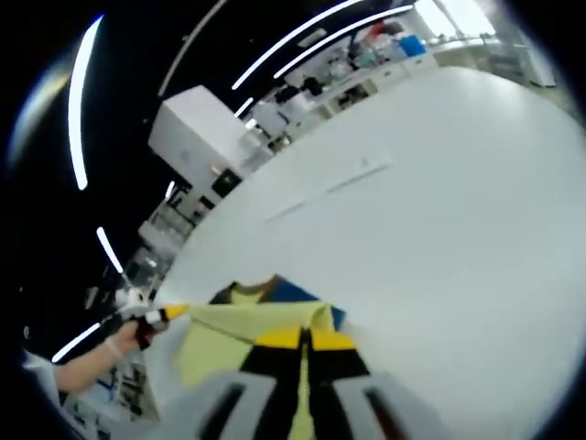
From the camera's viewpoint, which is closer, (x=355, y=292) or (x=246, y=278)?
(x=355, y=292)

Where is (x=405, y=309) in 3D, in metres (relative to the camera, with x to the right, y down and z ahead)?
(0.082, 0.057, 0.129)

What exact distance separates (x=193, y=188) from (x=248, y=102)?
155.71 inches

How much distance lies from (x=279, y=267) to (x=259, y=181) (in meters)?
0.622

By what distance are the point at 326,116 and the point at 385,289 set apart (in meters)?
2.623

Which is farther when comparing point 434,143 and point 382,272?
point 434,143

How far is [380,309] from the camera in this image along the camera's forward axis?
0.473ft

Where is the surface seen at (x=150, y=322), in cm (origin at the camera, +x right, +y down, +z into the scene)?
(-30.9, 17.2, 27.4)

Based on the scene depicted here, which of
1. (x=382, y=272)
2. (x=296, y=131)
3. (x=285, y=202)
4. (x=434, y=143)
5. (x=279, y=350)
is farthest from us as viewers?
(x=296, y=131)

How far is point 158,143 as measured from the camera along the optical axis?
2.283 metres

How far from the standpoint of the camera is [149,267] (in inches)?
172.43

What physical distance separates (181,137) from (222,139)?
0.678 meters

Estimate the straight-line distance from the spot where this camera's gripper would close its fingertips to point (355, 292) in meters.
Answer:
0.060

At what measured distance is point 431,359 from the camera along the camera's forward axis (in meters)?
0.089

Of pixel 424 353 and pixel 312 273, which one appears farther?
pixel 312 273

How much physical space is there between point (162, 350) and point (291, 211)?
63.5cm

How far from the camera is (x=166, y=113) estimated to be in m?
1.862

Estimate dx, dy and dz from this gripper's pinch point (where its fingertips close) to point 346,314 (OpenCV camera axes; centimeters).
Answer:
(3.0, 1.5, 3.6)

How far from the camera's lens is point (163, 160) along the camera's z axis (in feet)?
8.520

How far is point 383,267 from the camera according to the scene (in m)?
0.169

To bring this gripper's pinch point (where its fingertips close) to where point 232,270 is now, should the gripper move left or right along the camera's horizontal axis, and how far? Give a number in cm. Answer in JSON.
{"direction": "left", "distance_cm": 16.6}

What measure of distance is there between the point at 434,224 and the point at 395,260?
0.055 m

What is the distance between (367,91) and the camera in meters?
3.342

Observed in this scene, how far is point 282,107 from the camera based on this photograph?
6.179ft

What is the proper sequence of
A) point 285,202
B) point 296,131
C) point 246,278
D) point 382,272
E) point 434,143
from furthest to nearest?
point 296,131
point 285,202
point 246,278
point 434,143
point 382,272

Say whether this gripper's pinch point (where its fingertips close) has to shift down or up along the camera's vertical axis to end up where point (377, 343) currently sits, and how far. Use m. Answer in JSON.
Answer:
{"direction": "down", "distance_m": 0.028}

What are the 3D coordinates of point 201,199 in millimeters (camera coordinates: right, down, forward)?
(-1893, -731, 3248)
